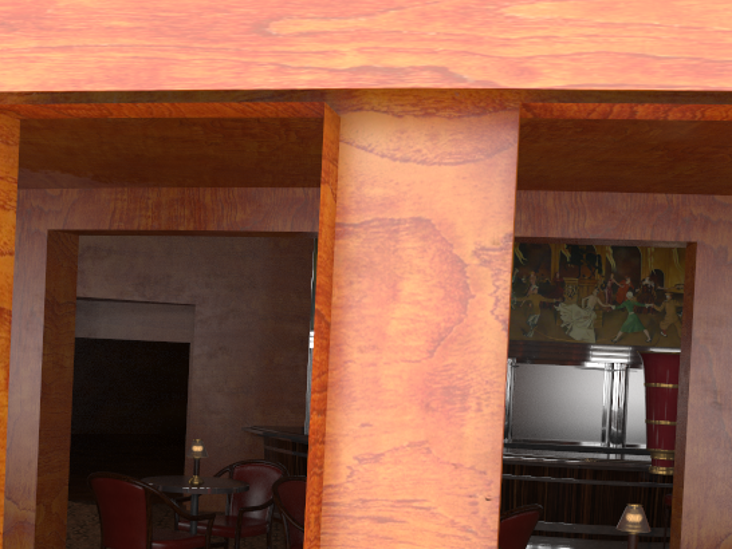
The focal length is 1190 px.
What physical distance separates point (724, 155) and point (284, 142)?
1.53 m

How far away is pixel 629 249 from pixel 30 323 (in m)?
10.2

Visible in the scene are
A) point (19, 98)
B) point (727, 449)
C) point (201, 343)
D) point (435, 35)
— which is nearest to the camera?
point (435, 35)

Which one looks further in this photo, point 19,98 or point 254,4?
point 19,98

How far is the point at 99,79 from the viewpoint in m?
2.74

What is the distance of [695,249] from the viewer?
515 centimetres

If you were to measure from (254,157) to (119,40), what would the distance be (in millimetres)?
1924

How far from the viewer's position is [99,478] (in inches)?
248

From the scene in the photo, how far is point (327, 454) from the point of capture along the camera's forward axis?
109 inches

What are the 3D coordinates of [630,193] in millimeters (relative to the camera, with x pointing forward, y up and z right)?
(5161, 340, 1124)

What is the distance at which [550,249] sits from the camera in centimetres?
1469

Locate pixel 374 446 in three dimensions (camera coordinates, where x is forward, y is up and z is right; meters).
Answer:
(2.76, -0.40, 0.02)

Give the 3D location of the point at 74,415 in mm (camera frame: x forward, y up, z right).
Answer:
(25979, -3123, -6467)

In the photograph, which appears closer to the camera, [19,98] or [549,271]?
[19,98]

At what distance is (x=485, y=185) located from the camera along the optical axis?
2.77 m

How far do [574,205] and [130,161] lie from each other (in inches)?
74.2

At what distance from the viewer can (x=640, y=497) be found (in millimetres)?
11597

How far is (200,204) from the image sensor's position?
5554 mm

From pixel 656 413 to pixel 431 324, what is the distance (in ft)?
16.0

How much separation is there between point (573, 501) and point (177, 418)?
1712 centimetres

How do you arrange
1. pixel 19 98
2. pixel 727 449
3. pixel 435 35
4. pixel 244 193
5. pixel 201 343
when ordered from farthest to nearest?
pixel 201 343 > pixel 244 193 > pixel 727 449 > pixel 19 98 > pixel 435 35

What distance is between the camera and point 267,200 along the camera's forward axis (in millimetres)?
5463

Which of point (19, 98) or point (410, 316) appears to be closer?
point (410, 316)
